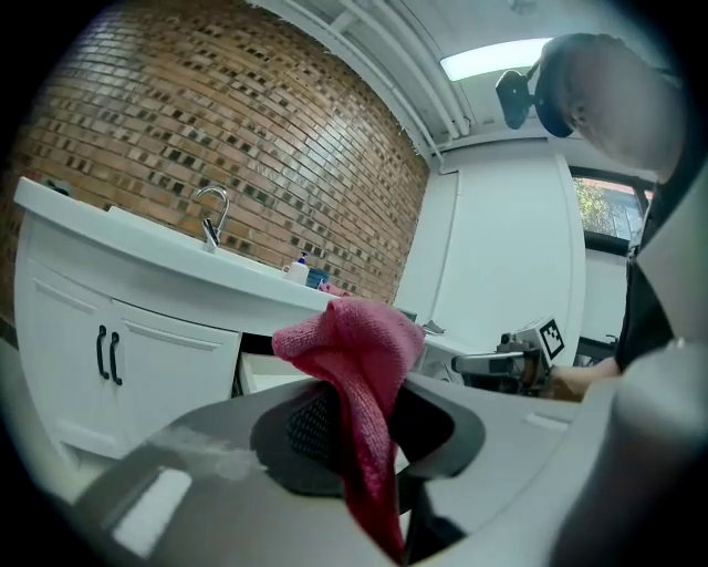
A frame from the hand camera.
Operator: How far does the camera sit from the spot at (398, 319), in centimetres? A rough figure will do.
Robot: ~9 centimetres
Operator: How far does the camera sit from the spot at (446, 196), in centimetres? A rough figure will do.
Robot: ~139 centimetres
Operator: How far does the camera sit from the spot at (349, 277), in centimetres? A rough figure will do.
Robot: ~110 centimetres
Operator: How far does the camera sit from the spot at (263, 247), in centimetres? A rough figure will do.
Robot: ~73 centimetres
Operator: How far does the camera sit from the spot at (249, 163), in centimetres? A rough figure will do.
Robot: ~59 centimetres
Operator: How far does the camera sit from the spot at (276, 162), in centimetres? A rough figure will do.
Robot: ~67 centimetres
